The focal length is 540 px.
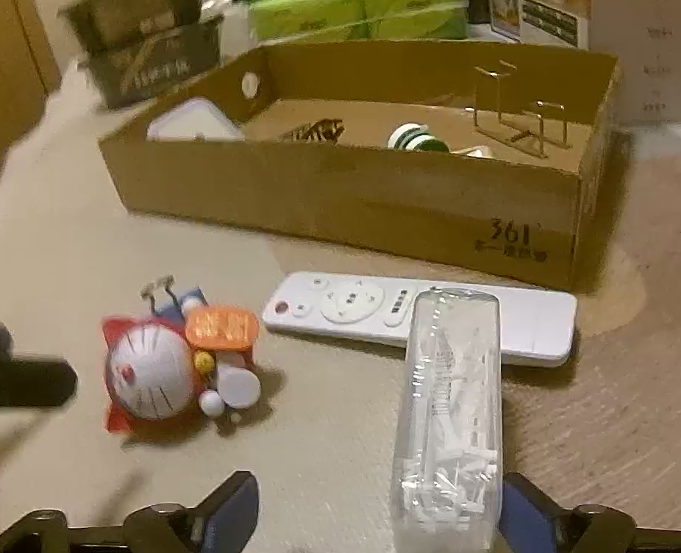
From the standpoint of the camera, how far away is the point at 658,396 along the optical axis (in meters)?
0.197

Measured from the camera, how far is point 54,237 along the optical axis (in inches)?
16.46

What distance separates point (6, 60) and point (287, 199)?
1.814 meters

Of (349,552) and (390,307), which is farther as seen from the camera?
(390,307)

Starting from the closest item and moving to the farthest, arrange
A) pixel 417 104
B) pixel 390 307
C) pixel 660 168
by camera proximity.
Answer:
pixel 390 307 → pixel 660 168 → pixel 417 104

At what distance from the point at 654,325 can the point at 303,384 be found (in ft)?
0.547

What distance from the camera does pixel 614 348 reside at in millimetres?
223

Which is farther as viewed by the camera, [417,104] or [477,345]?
[417,104]

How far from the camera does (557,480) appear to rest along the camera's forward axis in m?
0.180

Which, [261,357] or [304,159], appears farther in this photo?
[304,159]

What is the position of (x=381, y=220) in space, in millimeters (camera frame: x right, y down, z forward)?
(21, -30, 292)

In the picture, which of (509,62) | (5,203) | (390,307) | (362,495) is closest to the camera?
(362,495)

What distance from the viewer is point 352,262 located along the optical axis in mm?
305

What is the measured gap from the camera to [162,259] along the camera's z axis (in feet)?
1.142

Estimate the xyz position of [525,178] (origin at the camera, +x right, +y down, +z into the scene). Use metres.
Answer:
(0.081, -0.045, 0.233)

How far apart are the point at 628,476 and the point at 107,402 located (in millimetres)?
239

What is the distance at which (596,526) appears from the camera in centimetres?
7.9

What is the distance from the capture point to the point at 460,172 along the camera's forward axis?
248 millimetres

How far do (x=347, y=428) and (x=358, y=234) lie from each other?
12.3 cm

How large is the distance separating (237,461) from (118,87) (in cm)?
62.2

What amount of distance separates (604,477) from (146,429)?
0.197 meters

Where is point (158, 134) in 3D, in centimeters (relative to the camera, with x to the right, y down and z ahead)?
(-13.4, -10.6, 38.2)

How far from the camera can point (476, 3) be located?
684mm
